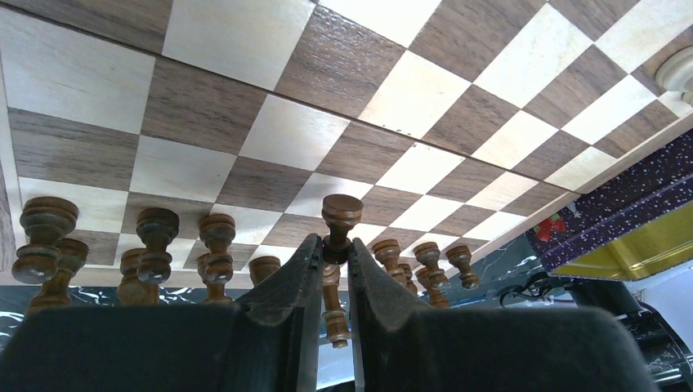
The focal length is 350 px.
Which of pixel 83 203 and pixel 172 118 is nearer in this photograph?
pixel 172 118

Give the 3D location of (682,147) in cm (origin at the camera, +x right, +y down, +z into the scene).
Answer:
(17.8, -2.7, 18.1)

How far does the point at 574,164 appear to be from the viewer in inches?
7.10

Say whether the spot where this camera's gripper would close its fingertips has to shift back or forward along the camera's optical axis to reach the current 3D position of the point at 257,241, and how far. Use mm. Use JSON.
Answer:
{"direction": "forward", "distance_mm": 25}

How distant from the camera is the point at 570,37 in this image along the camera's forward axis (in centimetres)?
11.3

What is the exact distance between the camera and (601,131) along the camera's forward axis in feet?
0.53

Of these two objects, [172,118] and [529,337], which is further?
[172,118]

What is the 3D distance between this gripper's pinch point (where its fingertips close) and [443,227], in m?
0.09

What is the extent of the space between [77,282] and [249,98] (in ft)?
0.46

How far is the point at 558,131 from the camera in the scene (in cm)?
15.4

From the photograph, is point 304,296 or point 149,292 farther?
point 149,292

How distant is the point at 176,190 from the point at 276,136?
0.148ft

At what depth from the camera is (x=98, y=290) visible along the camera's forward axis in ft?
0.75

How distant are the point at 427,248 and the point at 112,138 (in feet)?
0.58

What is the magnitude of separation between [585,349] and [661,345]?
0.51 metres

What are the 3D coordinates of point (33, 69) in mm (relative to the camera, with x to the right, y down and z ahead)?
(-74, -32, 85)

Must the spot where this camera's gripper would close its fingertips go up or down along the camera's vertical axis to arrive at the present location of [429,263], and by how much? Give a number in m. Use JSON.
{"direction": "down", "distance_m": 0.022}

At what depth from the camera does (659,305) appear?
0.64 meters

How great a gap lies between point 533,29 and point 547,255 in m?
0.17

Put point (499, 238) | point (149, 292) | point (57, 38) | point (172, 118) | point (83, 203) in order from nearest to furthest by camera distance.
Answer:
1. point (57, 38)
2. point (172, 118)
3. point (83, 203)
4. point (149, 292)
5. point (499, 238)

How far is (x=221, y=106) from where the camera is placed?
0.10 meters

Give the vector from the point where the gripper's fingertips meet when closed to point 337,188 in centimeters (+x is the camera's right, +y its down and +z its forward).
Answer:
(0.1, -2.3, 0.3)

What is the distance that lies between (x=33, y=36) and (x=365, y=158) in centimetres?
10.3

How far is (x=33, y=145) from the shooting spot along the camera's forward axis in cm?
10.2

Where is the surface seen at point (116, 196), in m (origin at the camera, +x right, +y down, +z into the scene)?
(-0.081, -0.001, 0.127)

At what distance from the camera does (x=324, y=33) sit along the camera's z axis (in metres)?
0.09

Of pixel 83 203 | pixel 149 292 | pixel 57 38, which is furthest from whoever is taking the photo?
pixel 149 292
